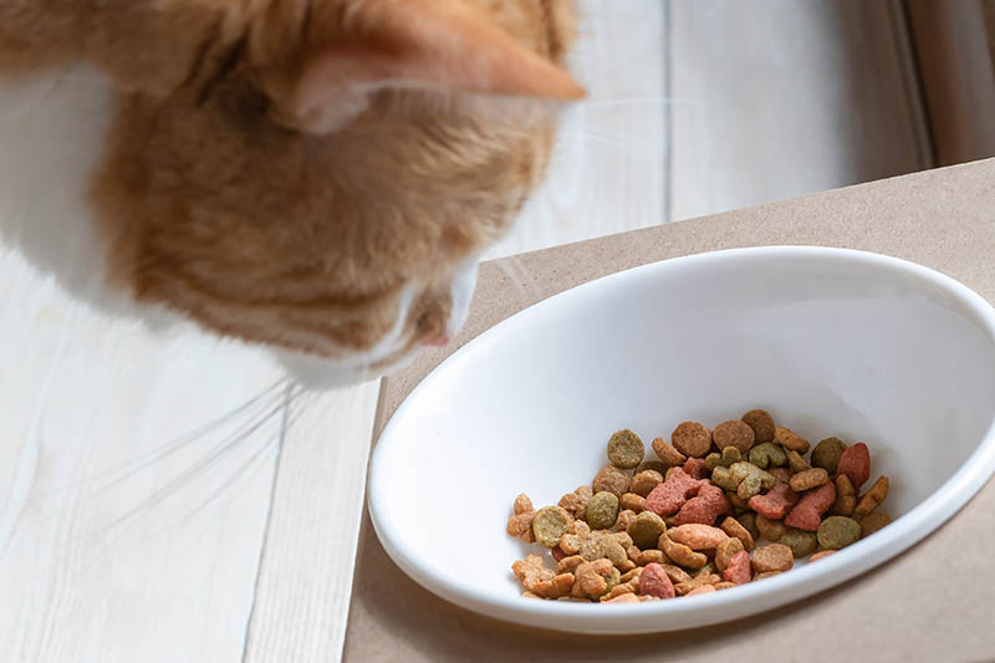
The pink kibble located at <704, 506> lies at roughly 14.9 in from the camera.
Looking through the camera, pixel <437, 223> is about 11.8 in away.
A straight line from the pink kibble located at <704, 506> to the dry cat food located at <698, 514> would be 0.1 in long.
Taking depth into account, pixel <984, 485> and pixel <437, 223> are 4.7 in apart.
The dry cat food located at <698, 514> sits 14.9 in from the camera.
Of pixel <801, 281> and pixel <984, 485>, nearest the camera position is pixel <984, 485>.
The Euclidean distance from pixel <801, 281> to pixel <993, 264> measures 1.7 in.
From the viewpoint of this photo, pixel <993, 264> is 14.5 in away.
